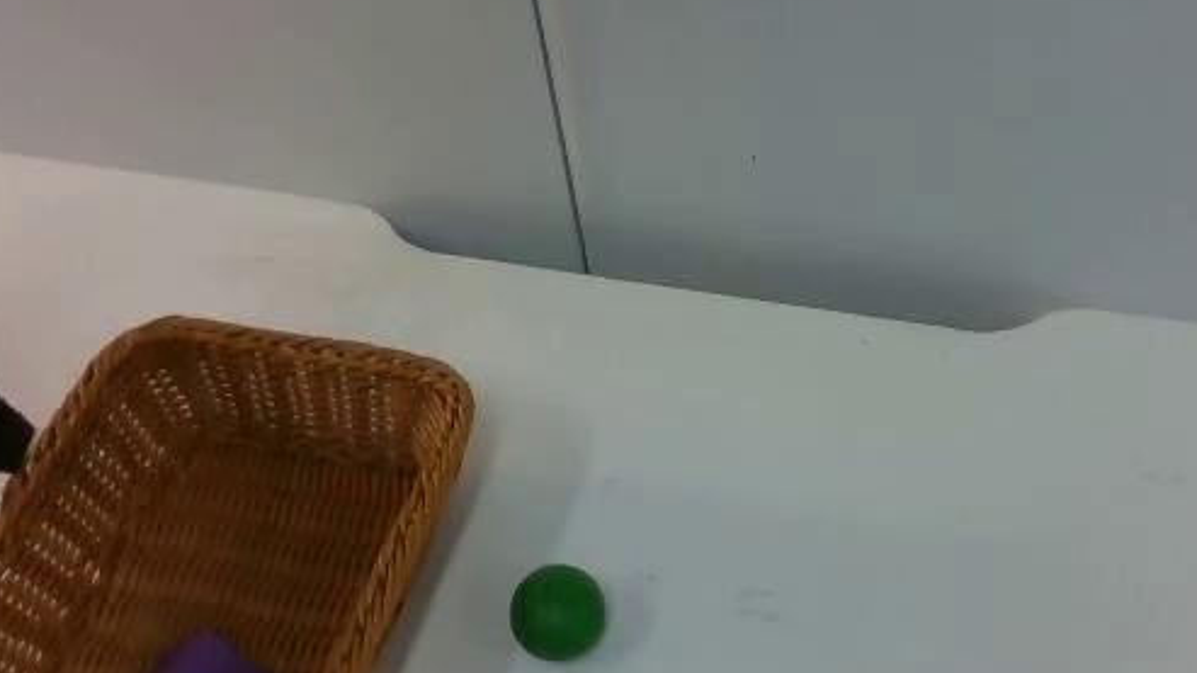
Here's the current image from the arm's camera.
Seen in the photo, is the green ball at column 557, row 606 positioned left or right of the basket at column 239, row 484? Answer: right
To get the basket at column 239, row 484 to the green ball at column 557, row 606, which way does it have to go in the frame: down or up? Answer: down
Would the green ball at column 557, row 606 be narrow enough to fit between fingers spread 7 centimetres apart? Answer yes or no. Answer: yes
